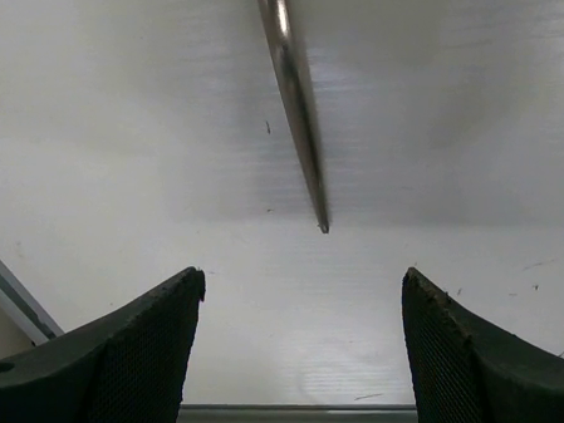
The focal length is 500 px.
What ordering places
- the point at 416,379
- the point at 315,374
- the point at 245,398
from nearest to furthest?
1. the point at 416,379
2. the point at 315,374
3. the point at 245,398

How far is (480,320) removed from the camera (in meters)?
0.10

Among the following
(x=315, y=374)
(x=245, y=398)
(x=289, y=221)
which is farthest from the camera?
(x=245, y=398)

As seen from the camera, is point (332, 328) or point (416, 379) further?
point (332, 328)

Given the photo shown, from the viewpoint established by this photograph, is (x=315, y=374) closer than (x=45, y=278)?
No

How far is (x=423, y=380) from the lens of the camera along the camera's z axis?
0.370ft

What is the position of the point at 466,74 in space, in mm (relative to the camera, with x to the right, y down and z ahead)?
(54, -40, 140)

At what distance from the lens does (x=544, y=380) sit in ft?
0.21

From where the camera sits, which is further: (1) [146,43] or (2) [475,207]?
(2) [475,207]

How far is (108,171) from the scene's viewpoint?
18.4 centimetres

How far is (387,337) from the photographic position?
241 mm

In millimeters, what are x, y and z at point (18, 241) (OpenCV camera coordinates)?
(-113, 13, 219)

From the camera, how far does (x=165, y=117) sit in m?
0.16

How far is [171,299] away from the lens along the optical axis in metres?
0.12

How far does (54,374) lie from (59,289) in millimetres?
182

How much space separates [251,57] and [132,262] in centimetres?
11.6

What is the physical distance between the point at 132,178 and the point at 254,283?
7.1cm

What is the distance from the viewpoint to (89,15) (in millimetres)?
143

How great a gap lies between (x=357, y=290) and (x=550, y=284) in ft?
0.27

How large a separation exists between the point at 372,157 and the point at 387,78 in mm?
30

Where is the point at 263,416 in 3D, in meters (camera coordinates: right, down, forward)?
(-0.012, 0.134, 0.322)

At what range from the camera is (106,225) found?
205 millimetres

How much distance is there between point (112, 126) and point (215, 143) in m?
0.04
